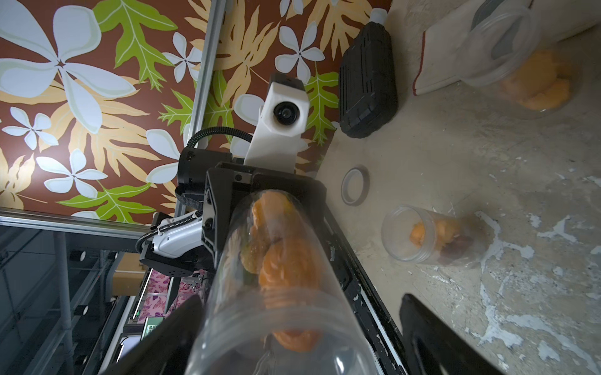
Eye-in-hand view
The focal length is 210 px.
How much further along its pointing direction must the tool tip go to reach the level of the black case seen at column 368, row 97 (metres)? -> 0.424
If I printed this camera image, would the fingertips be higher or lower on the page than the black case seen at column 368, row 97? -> lower
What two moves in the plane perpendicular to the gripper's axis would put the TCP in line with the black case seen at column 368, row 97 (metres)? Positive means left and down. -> (-0.144, -0.047)
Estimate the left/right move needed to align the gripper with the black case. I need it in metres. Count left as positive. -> -0.144
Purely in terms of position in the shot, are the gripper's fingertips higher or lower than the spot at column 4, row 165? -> lower
